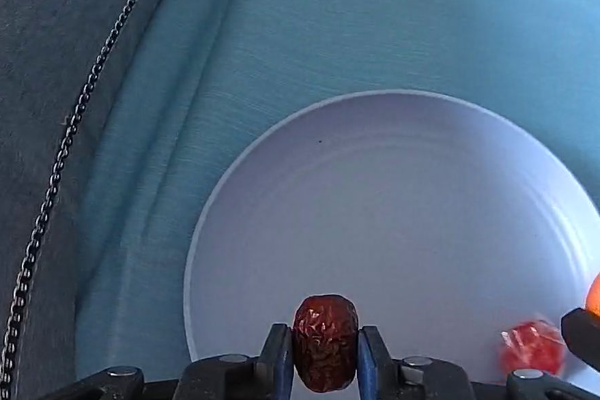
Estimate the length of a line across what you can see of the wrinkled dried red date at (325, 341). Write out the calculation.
Actual size ≈ 2.8 cm
Endpoints: (325, 295), (325, 392)
Size in pixels = 392 − 295 = 97 px
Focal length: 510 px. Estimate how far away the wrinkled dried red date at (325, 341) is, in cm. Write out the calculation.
Distance = focal length × actual size / size in pixels = 510 × 2.8 / 97 = 14.7 cm
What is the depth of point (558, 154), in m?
0.27
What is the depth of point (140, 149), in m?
0.24
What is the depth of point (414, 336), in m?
0.21
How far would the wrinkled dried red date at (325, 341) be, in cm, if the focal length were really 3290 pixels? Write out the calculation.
Distance = focal length × actual size / size in pixels = 3290 × 2.8 / 97 = 95.0 cm
